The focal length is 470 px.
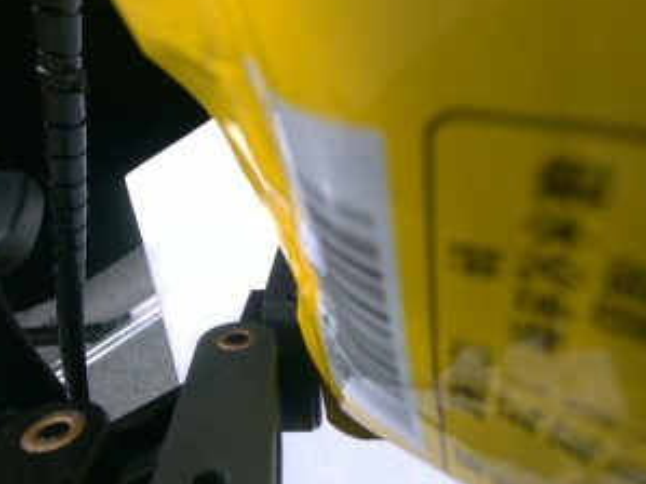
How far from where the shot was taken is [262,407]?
6.9cm

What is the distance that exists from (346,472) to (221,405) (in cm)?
13.1

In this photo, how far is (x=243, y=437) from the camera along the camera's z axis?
6.4 cm

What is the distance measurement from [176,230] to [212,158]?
0.069 m

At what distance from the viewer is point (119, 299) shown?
134.3 cm

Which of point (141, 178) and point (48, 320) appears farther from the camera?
point (48, 320)

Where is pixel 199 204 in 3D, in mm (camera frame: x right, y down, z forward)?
(-85, -26, 330)

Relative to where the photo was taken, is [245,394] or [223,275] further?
[223,275]

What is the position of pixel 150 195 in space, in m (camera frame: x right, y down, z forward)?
(-0.130, -0.035, 0.361)

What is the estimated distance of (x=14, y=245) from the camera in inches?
9.75

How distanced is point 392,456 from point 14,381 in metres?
0.269

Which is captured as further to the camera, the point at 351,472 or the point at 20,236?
the point at 20,236

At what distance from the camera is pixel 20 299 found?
1279 millimetres

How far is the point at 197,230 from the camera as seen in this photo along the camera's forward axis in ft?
1.027

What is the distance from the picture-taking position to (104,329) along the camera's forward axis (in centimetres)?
129.9

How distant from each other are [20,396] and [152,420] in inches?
12.32

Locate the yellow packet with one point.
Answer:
(554, 199)

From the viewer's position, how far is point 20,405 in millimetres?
326
